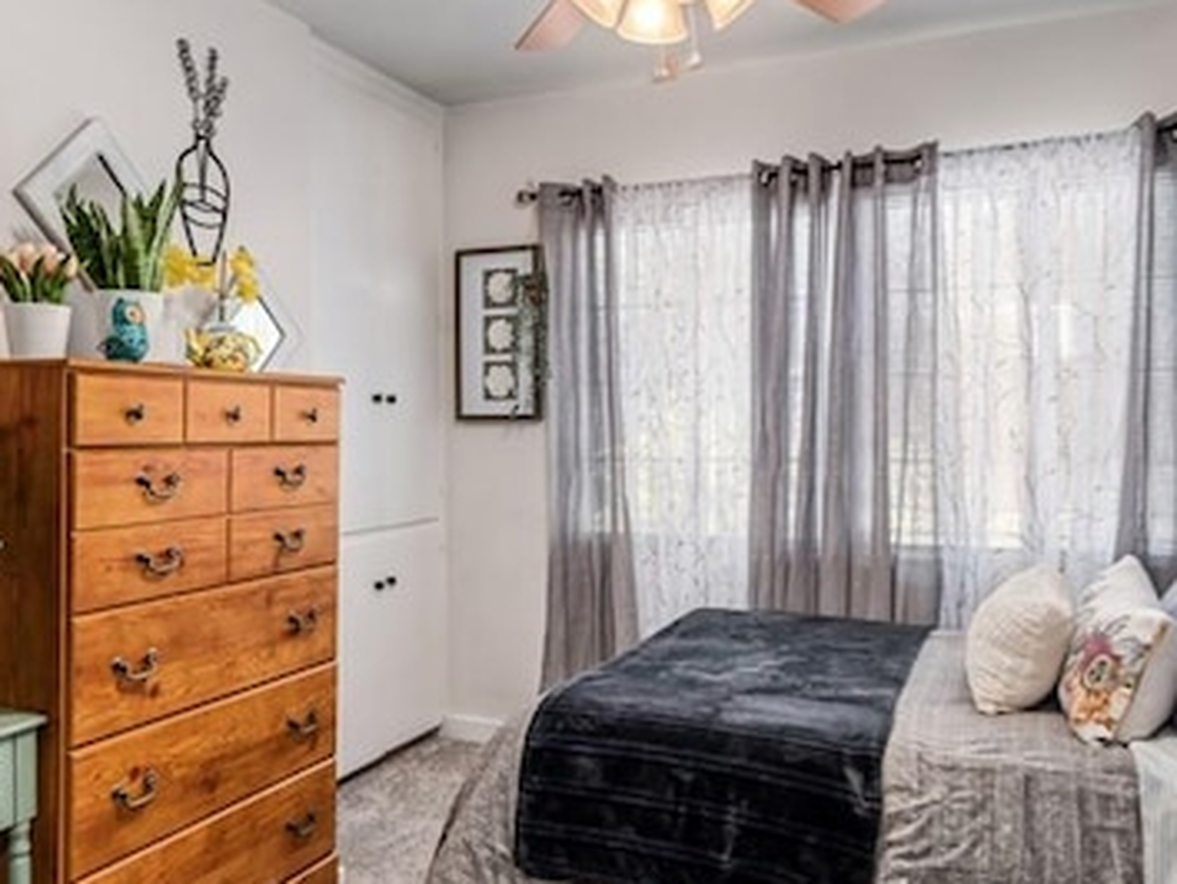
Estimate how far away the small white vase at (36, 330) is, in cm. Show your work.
Opposite edges: (3, 329), (70, 329)
Actual span ≈ 14.1 cm
Span in pixels = 70 - 3 = 67 px
Focal length ≈ 1010 px
Depth = focal length × actual span / span in pixels = 1010 × 14.1 / 67 = 212.6 cm
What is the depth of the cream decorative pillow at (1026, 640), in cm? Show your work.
Opposite edges: (1020, 570), (1020, 712)
Actual span ≈ 31.9 cm
Span in pixels = 712 - 570 = 142 px
Depth = focal length × actual span / span in pixels = 1010 × 31.9 / 142 = 226.9 cm
